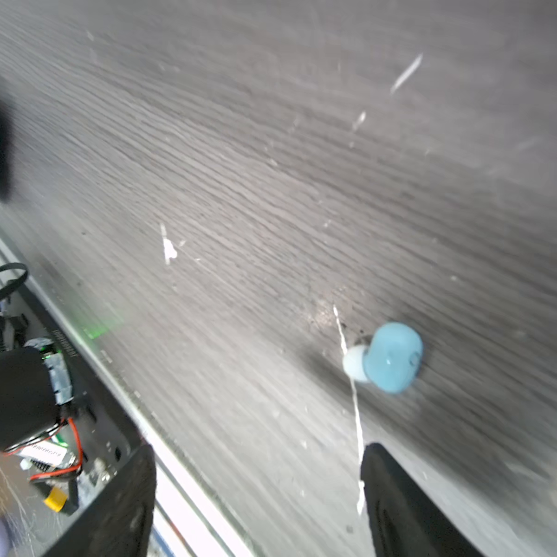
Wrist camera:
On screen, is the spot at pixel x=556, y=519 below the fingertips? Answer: Yes.
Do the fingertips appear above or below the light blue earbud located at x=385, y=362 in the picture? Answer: The fingertips appear below the light blue earbud located at x=385, y=362 in the picture.
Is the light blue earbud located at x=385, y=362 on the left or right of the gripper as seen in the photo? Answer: Looks like right.
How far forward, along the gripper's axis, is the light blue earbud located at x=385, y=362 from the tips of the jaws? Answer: 0.016 metres forward.
